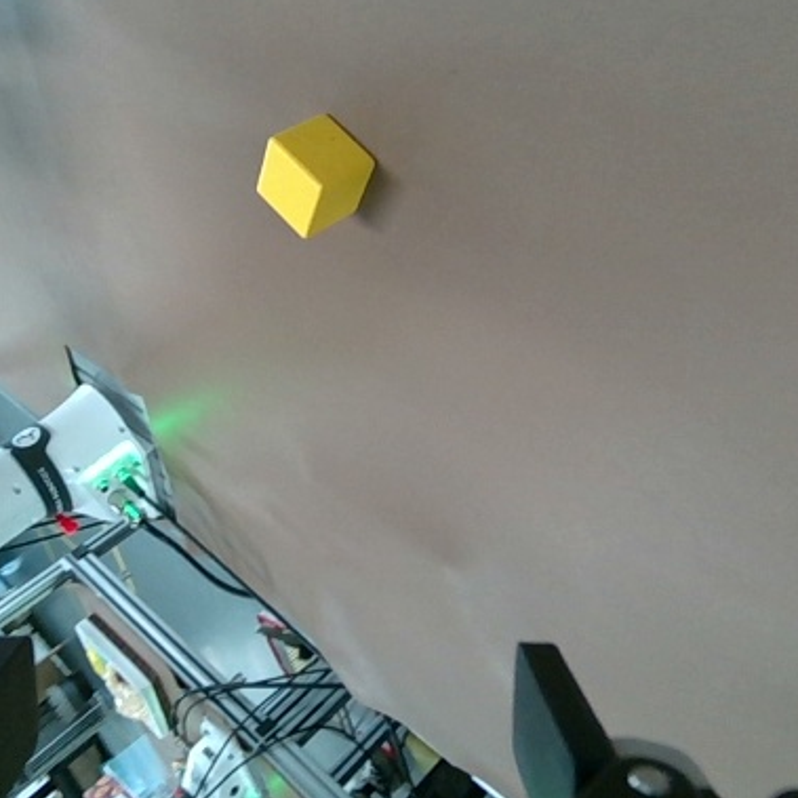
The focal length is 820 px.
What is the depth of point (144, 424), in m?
1.078
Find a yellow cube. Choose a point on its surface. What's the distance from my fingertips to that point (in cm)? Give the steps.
Where the fingertips would meet: pixel (284, 660), depth ≈ 16.4 cm
Yellow cube: pixel (316, 169), depth ≈ 49.4 cm
Forward = object depth - fingertip depth = 49.4 - 16.4 = 33.0 cm
Right of the fingertips ≈ -0.2 cm
Down from the fingertips ≈ -17.7 cm
Straight-line distance = sqrt(forward^2 + right^2 + down^2) = sqrt(33.0^2 + (-0.2)^2 + (-17.7)^2) = 37.4 cm
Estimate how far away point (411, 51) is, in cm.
45.1
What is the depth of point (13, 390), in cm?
150.9
